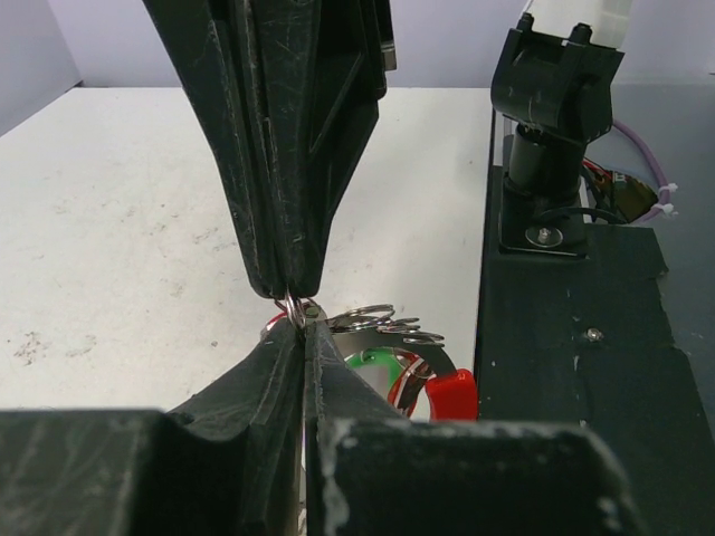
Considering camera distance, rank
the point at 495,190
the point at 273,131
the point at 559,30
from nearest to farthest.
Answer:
the point at 273,131, the point at 559,30, the point at 495,190

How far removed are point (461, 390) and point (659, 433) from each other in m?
0.19

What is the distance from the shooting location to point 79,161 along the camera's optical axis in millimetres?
608

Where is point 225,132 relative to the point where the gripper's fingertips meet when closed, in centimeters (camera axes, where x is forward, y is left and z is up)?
(-2.3, 1.8, 5.5)

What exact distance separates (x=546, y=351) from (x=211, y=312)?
10.20 inches

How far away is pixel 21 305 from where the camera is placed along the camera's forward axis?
1.359 ft

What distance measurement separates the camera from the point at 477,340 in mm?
365

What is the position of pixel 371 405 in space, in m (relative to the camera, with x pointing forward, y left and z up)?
(0.082, -0.002, -0.023)

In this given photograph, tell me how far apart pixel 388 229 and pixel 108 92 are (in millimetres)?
599

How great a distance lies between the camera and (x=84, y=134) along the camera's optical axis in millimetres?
663

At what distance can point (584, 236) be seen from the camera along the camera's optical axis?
0.43 m

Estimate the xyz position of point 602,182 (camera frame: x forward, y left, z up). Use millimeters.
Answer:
(497, -241, 84)

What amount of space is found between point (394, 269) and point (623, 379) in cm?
18.4

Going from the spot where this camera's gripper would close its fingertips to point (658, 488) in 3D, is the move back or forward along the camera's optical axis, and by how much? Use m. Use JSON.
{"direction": "forward", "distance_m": 0.128}

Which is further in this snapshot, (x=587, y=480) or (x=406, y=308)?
(x=406, y=308)

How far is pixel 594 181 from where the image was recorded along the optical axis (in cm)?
49.9

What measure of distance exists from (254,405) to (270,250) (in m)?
0.06

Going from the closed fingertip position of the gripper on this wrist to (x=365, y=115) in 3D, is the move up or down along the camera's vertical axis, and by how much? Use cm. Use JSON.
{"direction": "up", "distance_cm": 7.1}

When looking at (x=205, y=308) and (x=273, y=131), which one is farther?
(x=205, y=308)

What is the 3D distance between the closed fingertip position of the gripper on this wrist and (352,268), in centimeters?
27.7

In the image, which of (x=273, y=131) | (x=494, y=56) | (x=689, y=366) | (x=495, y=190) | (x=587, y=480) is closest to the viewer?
(x=587, y=480)

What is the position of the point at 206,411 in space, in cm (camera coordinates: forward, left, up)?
(7.5, 2.4, -2.3)

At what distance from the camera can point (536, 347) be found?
35.1cm

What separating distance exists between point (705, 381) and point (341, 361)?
32.0 cm

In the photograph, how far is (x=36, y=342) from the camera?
0.38 metres

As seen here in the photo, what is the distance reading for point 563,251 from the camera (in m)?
0.41

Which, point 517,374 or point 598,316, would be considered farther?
point 598,316
